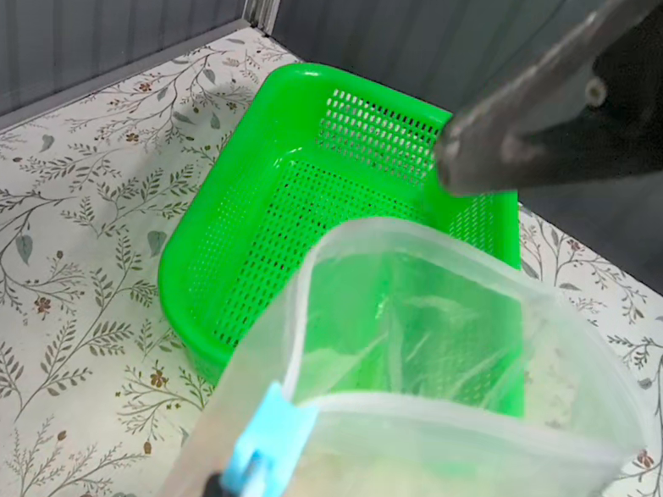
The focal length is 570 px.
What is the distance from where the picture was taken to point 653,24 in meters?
0.136

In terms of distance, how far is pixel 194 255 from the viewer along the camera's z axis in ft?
1.386

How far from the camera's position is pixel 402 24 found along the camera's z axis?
2.562ft

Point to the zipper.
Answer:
(433,413)

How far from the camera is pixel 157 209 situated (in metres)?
0.552

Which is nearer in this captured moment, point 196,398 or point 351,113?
point 196,398

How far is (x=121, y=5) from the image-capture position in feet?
2.081

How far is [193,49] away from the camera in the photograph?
2.432ft

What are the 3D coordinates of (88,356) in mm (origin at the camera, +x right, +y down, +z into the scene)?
(-195, 80, 437)

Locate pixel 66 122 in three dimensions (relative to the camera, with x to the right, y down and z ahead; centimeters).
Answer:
(-29.5, -13.0, 58.1)

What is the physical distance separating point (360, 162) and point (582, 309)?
0.269 metres

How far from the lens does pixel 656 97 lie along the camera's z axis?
0.482ft

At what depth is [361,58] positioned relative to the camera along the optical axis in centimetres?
84.0

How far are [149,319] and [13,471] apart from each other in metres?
0.146

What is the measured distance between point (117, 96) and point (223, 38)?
21.0cm

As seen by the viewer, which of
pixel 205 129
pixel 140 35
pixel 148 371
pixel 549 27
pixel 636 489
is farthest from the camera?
pixel 140 35

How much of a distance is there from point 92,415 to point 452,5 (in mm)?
613
